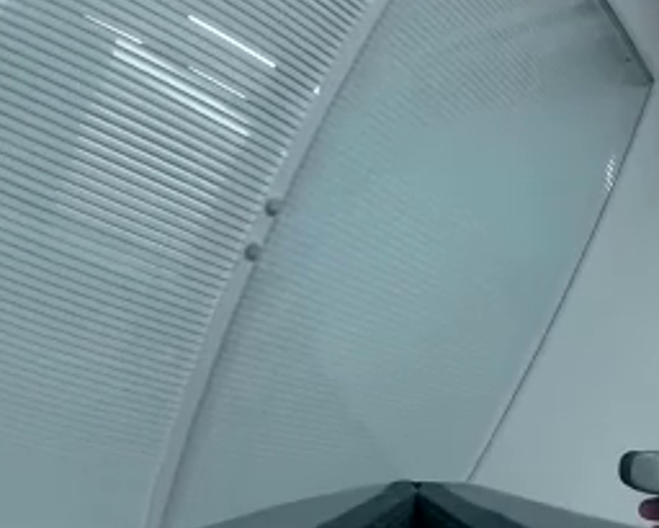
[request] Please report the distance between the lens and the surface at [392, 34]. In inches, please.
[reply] 35.7 inches
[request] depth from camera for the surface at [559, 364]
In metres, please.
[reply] 1.285 metres
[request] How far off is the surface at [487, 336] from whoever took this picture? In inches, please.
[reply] 47.9 inches
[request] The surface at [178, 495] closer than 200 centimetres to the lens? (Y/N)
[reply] Y
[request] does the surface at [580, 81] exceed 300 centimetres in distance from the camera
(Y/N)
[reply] N
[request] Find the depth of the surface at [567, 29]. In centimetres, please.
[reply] 107.9 centimetres
